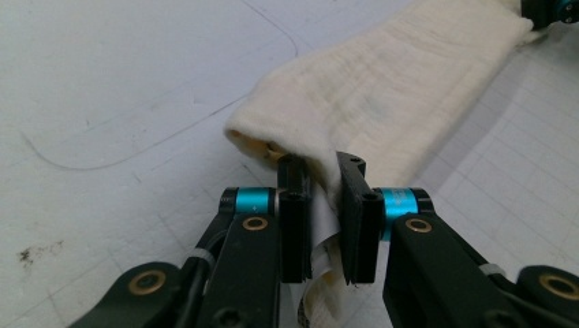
<question>Please tell me the depth of point [332, 36] as seen from the camera. In inches, please. Tell me briefly.</question>
<answer>Around 7.7 inches.</answer>
<question>Tell me the distance between point [55, 264] and point [332, 36]. In inches, please. Tell me briefly.</question>
<answer>About 7.4 inches apart.</answer>
<question>Depth of point [33, 290] from the viewer? In inches, please. Tell me briefly.</question>
<answer>I'd estimate 3.8 inches.</answer>
<question>Which is nearer to us in this shot, point [138, 25] or point [55, 264]? Tell me briefly.</question>
<answer>The closer one is point [55, 264].</answer>
<question>Which is the more faraway one, point [380, 293] or point [170, 73]? Tell me briefly.</question>
<answer>Point [170, 73] sits farther back.</answer>
<question>Compute the depth of point [402, 163] in camera coordinates. In inches, please. Tell me briefly.</question>
<answer>Point [402, 163] sits about 4.8 inches away.</answer>
